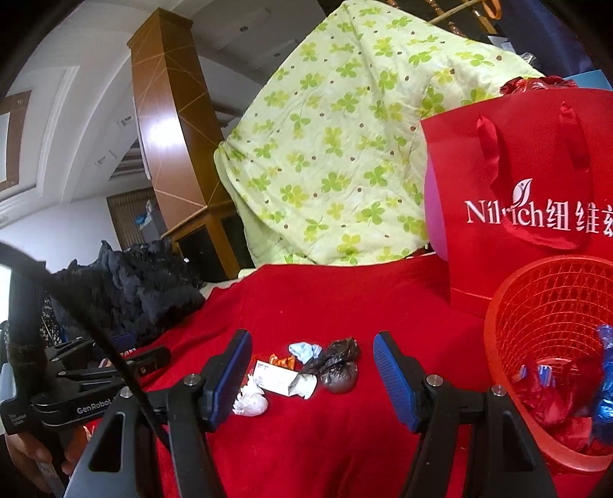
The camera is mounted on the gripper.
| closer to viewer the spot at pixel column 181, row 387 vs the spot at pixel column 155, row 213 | The spot at pixel column 181, row 387. |
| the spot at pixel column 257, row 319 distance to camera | 68.2 cm. |
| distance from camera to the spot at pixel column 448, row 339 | 31.6 cm. |
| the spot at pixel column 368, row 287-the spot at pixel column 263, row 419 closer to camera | The spot at pixel column 263, row 419. |
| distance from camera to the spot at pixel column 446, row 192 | 30.8 cm. |
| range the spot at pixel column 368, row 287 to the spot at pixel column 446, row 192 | 35.6 cm. |
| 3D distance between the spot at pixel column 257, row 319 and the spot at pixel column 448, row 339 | 52.7 cm. |
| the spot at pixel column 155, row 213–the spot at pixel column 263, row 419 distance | 434.8 cm. |
